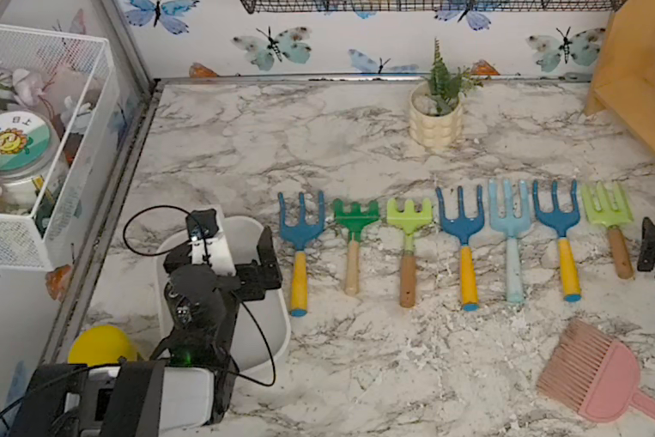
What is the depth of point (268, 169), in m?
1.110
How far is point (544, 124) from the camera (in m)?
1.175
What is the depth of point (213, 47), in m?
1.222
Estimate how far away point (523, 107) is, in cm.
120.2
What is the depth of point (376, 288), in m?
0.968
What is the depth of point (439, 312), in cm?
94.4
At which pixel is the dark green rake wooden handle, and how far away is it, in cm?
(355, 218), 103.1 cm
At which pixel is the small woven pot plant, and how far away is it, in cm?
(435, 106), 112.2 cm
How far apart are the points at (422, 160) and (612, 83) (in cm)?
35.6
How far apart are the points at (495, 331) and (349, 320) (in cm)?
21.0
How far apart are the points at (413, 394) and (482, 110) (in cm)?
53.1
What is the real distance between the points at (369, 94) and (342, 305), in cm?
43.4
